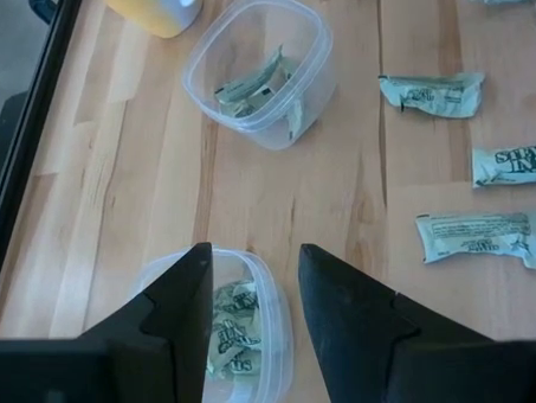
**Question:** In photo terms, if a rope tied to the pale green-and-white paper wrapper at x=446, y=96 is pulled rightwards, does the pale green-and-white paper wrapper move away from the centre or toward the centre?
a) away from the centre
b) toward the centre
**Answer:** a)

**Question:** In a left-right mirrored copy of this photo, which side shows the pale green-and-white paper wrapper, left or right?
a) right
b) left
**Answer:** b)

